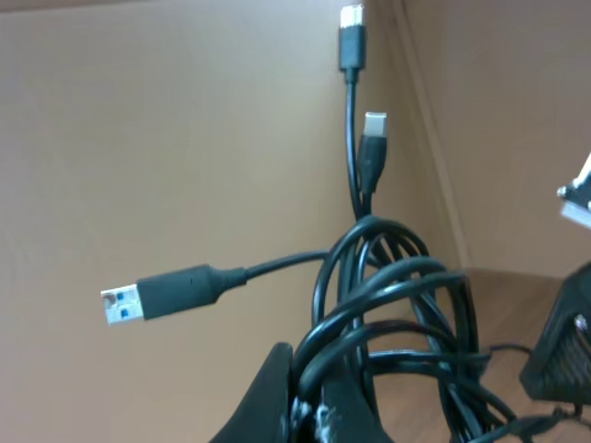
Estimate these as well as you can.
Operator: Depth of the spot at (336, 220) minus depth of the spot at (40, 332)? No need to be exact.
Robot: 27cm behind.
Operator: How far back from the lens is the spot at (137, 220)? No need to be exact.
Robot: 62cm.
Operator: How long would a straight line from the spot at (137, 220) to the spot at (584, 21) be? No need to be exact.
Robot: Roughly 80cm in a straight line.
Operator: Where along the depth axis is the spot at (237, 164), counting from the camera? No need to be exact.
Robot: I'd estimate 71cm.
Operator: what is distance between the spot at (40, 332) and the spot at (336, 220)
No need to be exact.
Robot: ~54cm
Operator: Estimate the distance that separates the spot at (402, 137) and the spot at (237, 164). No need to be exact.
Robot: Just about 43cm.
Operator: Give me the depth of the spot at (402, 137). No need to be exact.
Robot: Looks like 93cm.
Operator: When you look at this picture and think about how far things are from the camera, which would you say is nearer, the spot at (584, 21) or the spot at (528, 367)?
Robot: That would be the spot at (528, 367).
